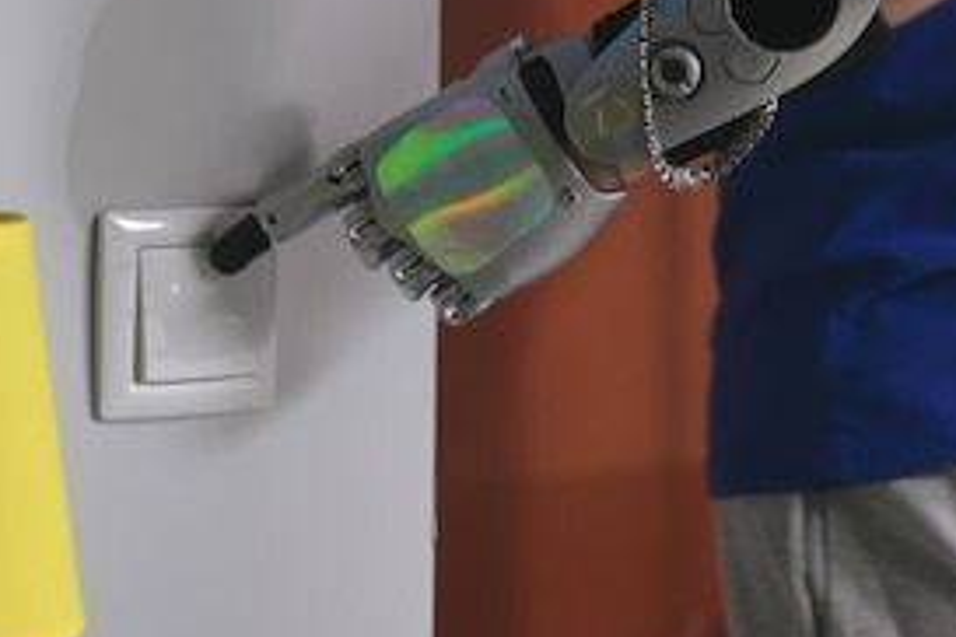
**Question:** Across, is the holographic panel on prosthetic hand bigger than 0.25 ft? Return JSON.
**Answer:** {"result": false}

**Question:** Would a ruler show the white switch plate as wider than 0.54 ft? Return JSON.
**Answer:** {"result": false}

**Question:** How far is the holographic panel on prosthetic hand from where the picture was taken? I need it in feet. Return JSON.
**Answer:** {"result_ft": 6}

